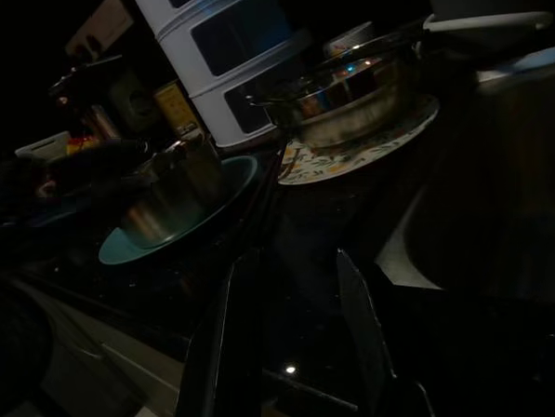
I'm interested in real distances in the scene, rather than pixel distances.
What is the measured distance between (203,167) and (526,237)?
1.270 ft

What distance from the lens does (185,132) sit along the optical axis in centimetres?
89.1

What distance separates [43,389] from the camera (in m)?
0.865

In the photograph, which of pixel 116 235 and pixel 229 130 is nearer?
pixel 116 235

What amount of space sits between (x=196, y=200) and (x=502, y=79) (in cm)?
38.5

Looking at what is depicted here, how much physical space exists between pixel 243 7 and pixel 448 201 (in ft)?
1.277

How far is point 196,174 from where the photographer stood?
1.299ft

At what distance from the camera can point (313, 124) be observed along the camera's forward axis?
0.370 metres

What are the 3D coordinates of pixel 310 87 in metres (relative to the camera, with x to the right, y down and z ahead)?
(0.037, -0.138, 0.428)

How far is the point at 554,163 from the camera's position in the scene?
43.7cm

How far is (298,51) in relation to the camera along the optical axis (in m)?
0.570

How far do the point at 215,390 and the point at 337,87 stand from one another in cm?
31.2

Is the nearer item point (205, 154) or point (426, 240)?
point (426, 240)

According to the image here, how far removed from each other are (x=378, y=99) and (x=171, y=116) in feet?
2.077

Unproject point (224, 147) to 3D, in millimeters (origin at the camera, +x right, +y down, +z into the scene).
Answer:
(-89, -103, 628)

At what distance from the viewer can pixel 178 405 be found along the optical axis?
0.211ft

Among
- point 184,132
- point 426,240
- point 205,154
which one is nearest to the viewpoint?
point 426,240

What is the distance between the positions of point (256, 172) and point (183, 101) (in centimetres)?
49.2

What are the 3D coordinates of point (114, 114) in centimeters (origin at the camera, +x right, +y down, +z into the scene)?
(-35.1, -20.4, 79.7)

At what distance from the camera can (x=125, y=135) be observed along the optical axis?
2.695 ft

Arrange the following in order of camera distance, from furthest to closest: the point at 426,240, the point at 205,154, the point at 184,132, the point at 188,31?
the point at 184,132 > the point at 188,31 > the point at 205,154 > the point at 426,240

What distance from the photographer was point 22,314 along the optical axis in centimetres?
81.9

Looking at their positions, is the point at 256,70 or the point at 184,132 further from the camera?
the point at 184,132
